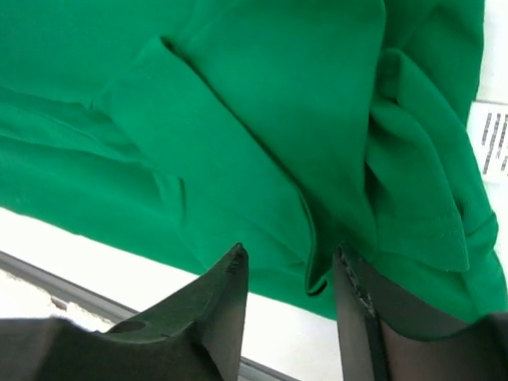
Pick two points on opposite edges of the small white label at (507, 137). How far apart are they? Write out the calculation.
Physical span ~ 3.1 cm
Endpoints: (507, 105), (507, 179)
Span in the image = 179 - 105 = 74 px
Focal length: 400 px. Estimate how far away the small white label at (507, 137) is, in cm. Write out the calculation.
Distance = focal length * physical span / span in the image = 400 * 3.1 / 74 = 16.8 cm
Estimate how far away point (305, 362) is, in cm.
25.7
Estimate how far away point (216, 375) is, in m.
0.08
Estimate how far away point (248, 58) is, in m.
0.18
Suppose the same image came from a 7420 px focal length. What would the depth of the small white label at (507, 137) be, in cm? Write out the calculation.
Distance = focal length * physical span / span in the image = 7420 * 3.1 / 74 = 310.8 cm
